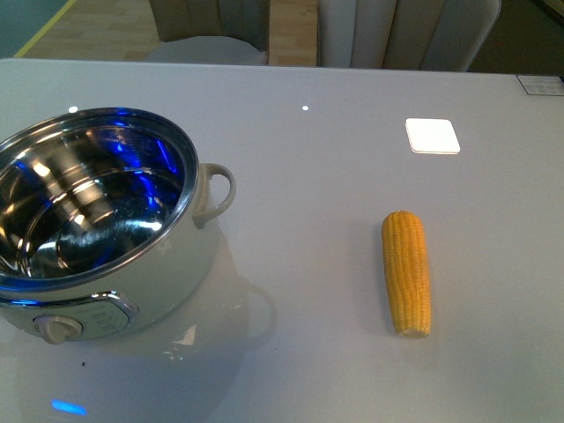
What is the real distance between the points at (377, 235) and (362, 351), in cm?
14.5
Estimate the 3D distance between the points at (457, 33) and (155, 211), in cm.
98.9
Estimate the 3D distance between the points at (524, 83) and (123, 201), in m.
0.814
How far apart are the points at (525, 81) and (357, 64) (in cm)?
51.4
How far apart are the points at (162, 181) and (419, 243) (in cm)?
34.3
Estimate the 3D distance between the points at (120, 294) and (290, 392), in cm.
20.3
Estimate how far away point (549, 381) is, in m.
0.406
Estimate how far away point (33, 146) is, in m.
0.398
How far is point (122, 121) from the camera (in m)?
0.387
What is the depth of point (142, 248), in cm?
30.2
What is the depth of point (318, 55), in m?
1.092
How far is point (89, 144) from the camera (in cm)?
36.6
